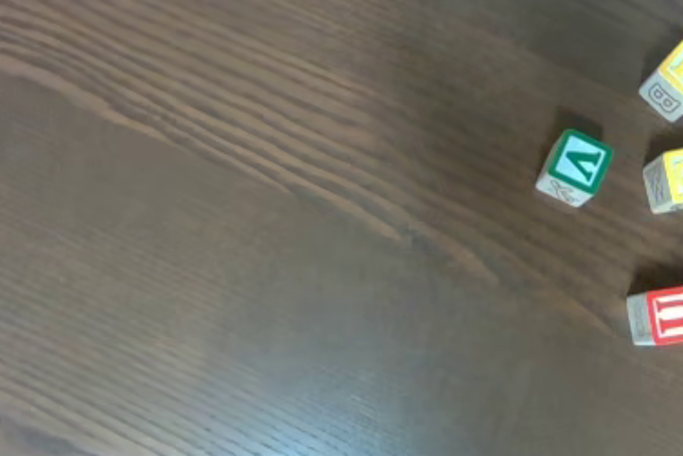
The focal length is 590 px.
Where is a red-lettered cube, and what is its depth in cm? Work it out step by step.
Pixel: (665, 313)
Edges: (662, 291), (670, 343)
Apparent size = √((670 - 662)² + (343 - 291)²) = 53 px
Physical size ≈ 3.0 cm
Distance from the camera = focal length × physical size / apparent size = 590 × 3.0 / 53 = 33.4 cm
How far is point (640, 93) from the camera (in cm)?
36.5
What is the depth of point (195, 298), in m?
0.356
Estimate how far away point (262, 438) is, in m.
0.353
